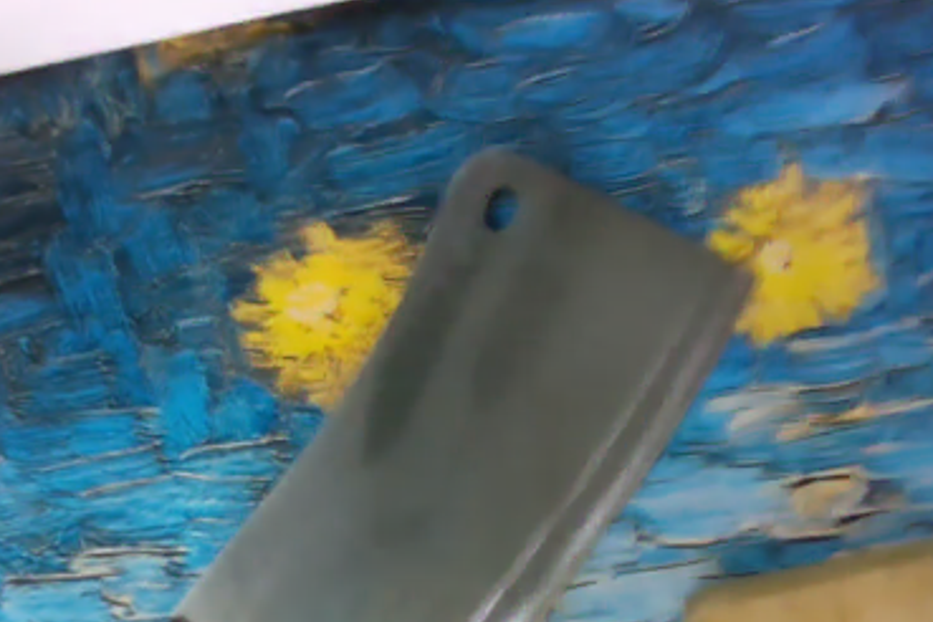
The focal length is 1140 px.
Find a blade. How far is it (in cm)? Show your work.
Position in the image: (388, 577)
Edges: (348, 395), (589, 549)
Size in pixels = √((589 − 348)² + (549 − 395)²) = 286 px
Actual size ≈ 7.9 cm
Depth = focal length × actual size ÷ size in pixels = 1140 × 7.9 ÷ 286 = 31.5 cm
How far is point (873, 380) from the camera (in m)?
0.31
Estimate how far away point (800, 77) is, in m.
0.31
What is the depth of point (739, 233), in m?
0.31
